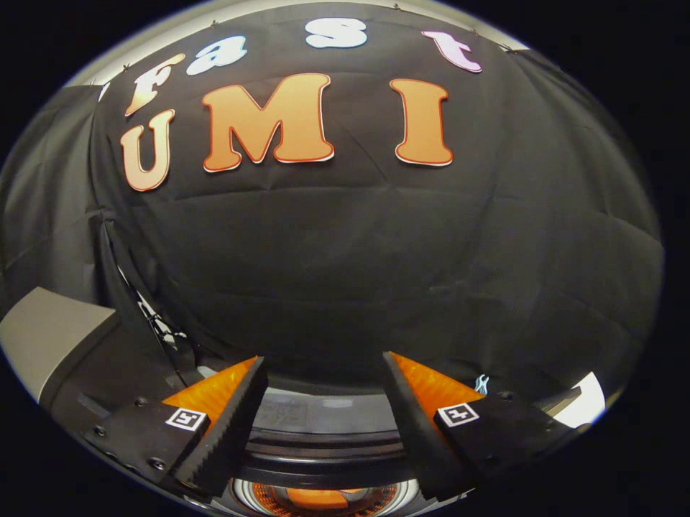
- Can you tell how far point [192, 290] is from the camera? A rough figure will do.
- The camera is 75 centimeters from point [192, 290].
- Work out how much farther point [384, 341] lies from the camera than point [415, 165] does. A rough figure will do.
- The gap is 21 centimeters.
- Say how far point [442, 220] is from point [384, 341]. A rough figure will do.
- They're about 50 centimeters apart.
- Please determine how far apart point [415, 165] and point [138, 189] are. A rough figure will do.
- Approximately 93 centimeters.
